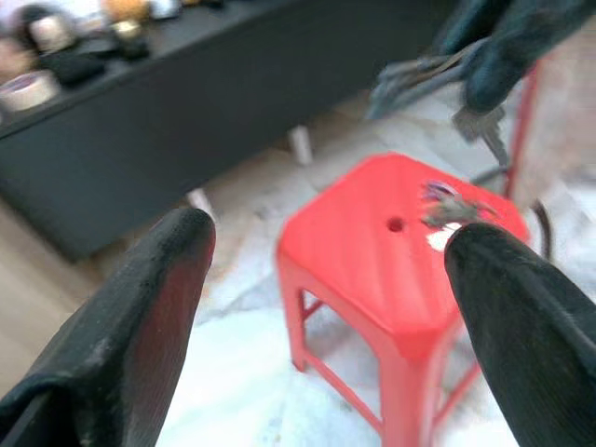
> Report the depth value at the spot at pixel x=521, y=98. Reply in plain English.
That's 54.1 cm.
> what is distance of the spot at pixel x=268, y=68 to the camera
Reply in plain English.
It's roughly 95.9 cm from the lens.
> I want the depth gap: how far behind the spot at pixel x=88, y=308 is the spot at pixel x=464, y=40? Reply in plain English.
The spot at pixel x=464, y=40 is 9.5 cm farther back.
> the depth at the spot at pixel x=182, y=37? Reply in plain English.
The camera is 85.6 cm from the spot at pixel x=182, y=37.
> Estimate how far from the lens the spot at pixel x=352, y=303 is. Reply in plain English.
Estimated at 45.7 cm.
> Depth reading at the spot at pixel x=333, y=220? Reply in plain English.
It's about 55.0 cm away.
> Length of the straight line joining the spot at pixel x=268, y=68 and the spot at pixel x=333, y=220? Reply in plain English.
About 57.9 cm apart.
